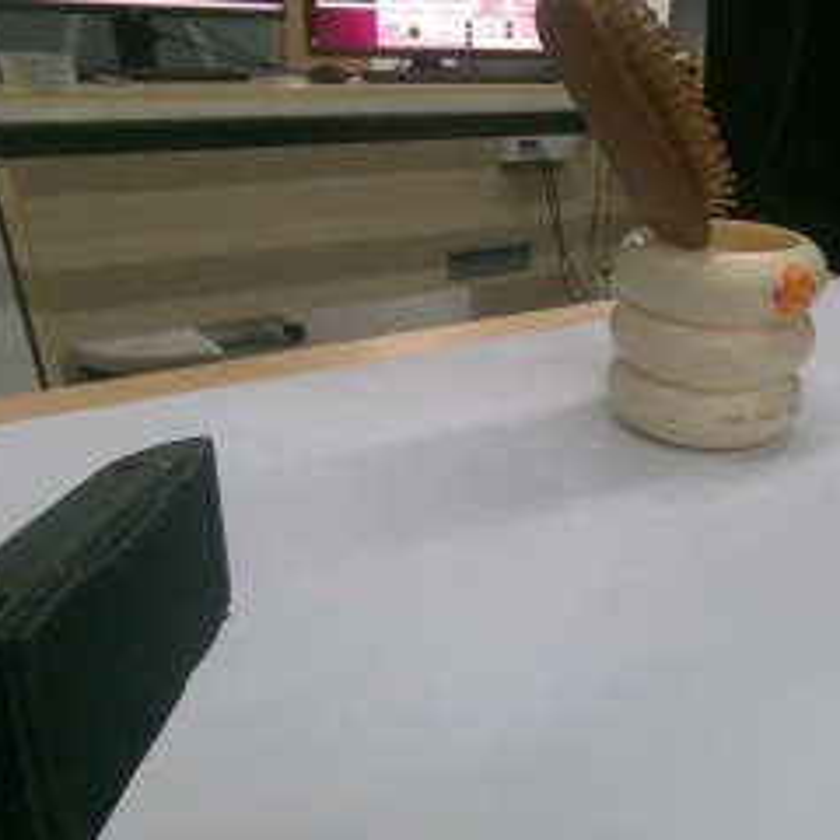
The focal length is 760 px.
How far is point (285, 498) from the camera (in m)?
0.337
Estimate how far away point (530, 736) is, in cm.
22.1
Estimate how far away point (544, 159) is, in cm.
163.3
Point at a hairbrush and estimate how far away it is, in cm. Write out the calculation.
Position in the image: (624, 75)
Edges: (595, 139), (695, 80)
Span in pixels = sqrt((695 - 595)**2 + (139 - 80)**2) = 116 px
Physical span ~ 4.7 cm
Distance from the camera = focal length * physical span / span in pixels = 760 * 4.7 / 116 = 30.8 cm
